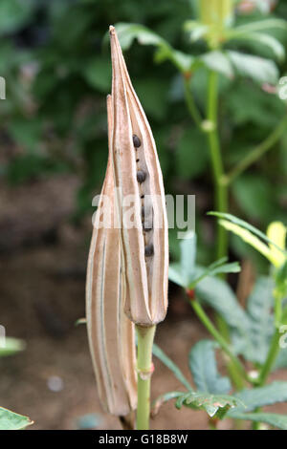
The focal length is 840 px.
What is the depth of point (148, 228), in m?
0.381
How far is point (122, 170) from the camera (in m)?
0.370
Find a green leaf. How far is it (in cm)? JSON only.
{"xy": [260, 319], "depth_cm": 55.8}
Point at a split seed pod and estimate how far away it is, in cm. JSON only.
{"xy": [109, 309], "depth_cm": 42.1}
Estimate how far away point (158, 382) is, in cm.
87.6
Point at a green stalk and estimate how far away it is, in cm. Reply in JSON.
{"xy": [216, 162], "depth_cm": 68.7}
